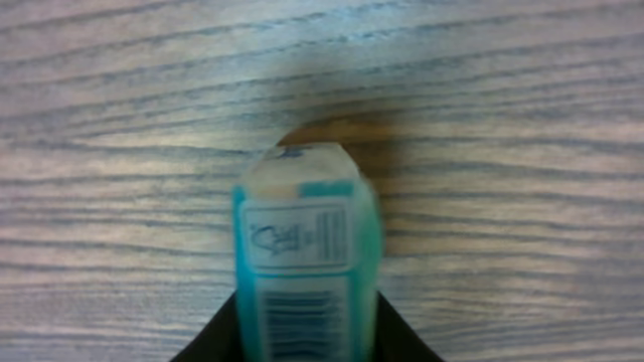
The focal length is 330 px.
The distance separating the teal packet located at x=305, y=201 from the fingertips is 4.4cm.
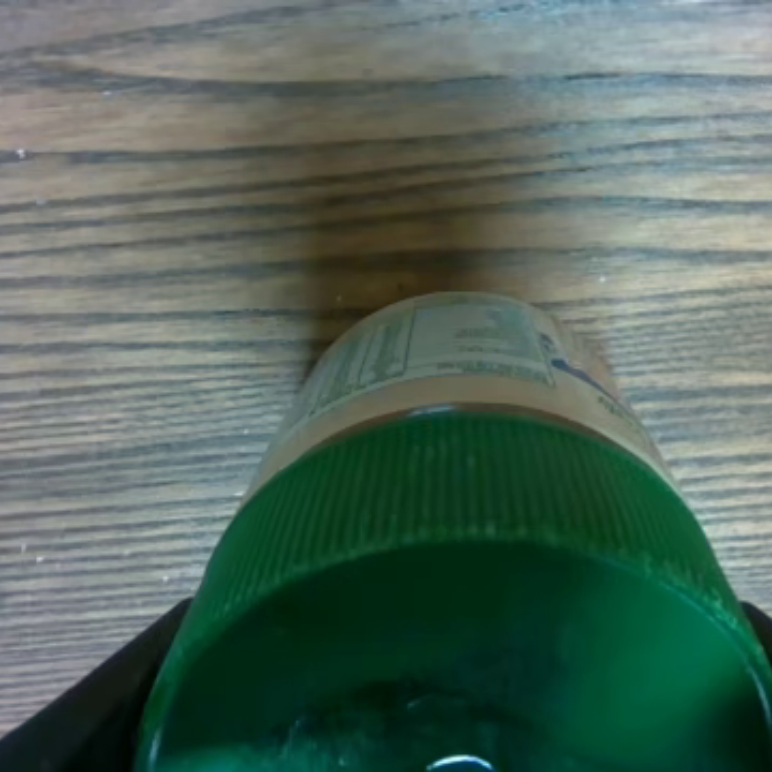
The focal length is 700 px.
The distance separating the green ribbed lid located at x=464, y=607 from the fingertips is 3.7cm.
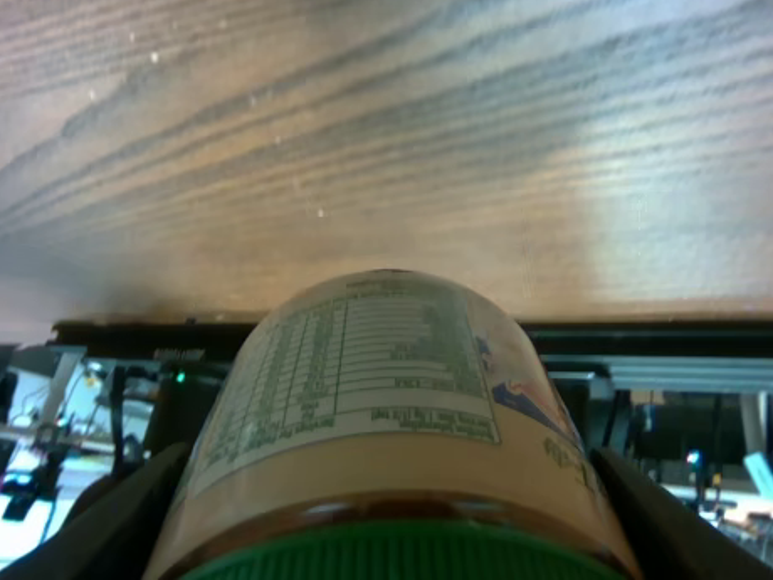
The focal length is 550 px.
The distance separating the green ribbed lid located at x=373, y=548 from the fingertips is 3.8cm.
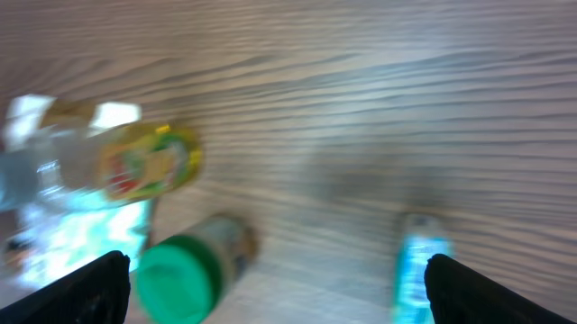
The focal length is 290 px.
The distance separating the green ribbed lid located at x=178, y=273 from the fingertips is 14.1cm.
